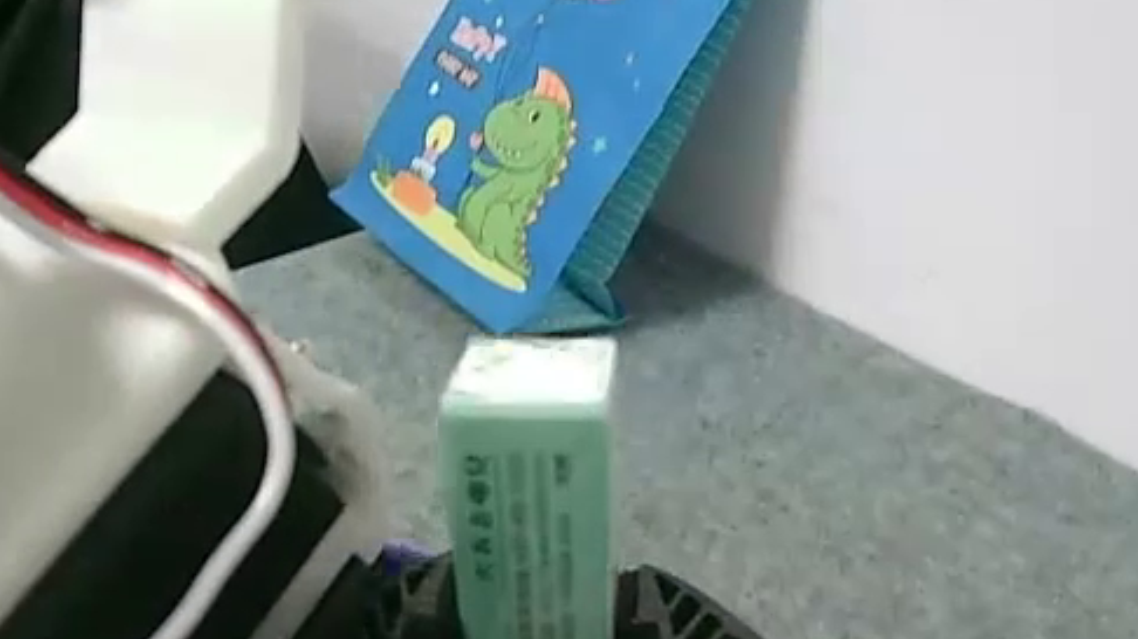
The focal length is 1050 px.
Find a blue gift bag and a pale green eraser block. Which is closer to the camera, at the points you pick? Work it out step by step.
Blue gift bag: at (565, 87), depth ≈ 55.5 cm
Pale green eraser block: at (528, 459), depth ≈ 10.8 cm
Depths: 10.8 < 55.5
Closer to the camera: pale green eraser block
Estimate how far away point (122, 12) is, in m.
0.126
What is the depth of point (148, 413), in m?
0.098
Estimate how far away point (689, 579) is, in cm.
41.2
